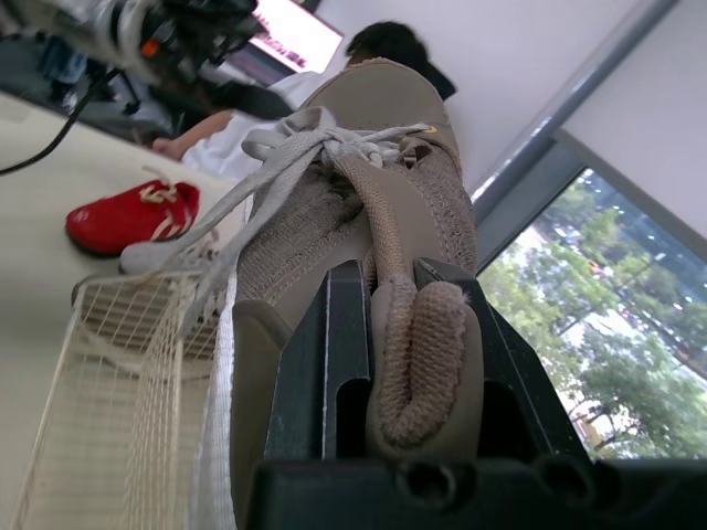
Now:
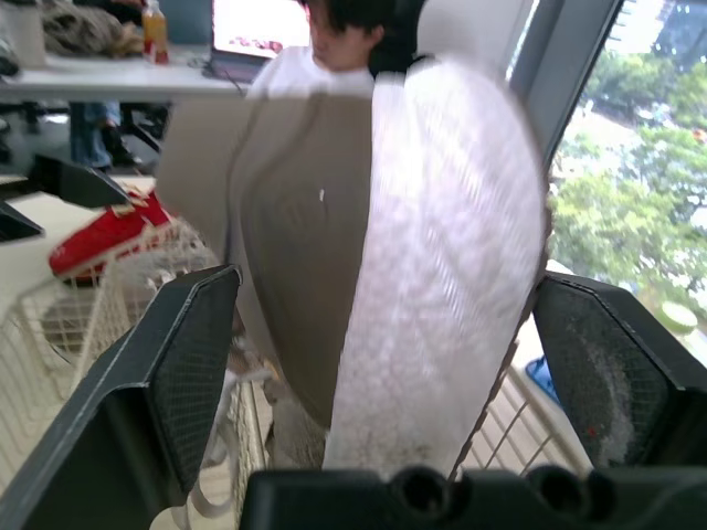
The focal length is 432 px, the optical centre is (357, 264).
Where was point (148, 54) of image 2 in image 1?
hidden
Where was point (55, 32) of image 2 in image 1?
out of view
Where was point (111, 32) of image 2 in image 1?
out of view
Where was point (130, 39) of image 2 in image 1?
out of view
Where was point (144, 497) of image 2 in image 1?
on the gripper
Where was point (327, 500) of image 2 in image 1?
on the gripper
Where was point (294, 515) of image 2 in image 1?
on the gripper
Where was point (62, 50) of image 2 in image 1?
out of view
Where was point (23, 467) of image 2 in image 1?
on the gripper
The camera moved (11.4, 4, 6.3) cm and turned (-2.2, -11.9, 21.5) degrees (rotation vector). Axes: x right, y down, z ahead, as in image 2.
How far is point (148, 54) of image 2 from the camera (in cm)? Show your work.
In image 1: hidden, so can't triangulate
Depth ≈ 115.6 cm
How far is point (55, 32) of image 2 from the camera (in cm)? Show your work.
In image 1: out of view, so can't triangulate
Depth ≈ 102.2 cm
